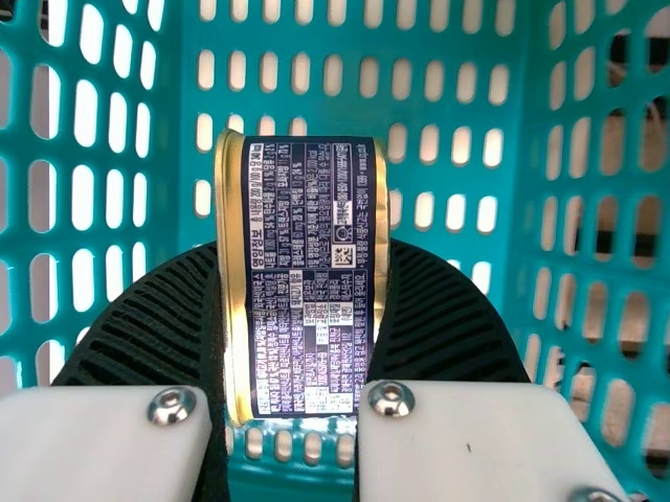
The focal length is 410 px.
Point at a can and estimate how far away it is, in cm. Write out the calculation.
Pixel: (304, 201)
Edges: (298, 137), (311, 416)
Size in pixels = sqrt((311 - 298)^2 + (416 - 137)^2) = 279 px
Physical size ≈ 8.2 cm
Depth = focal length * physical size / size in pixels = 410 * 8.2 / 279 = 12.1 cm
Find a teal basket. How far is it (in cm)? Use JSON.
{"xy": [492, 98], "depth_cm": 22.6}
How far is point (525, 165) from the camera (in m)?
0.220
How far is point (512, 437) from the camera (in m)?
0.062
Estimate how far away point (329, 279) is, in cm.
11.6
